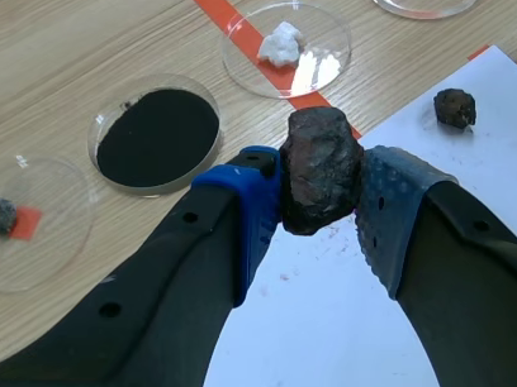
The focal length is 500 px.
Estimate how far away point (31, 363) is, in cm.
6.7
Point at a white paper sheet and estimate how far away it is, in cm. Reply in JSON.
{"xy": [319, 367], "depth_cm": 25.3}
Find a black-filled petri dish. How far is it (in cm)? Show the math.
Location: (153, 135)
Endpoints: (111, 181), (204, 88)
Span in pixels = √((204 − 111)² + (181 − 88)²) = 132 px
True span ≈ 9.0 cm
Depth = focal length × true span / span in pixels = 500 × 9.0 / 132 = 34.1 cm
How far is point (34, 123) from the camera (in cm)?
35.1
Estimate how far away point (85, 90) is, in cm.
36.1
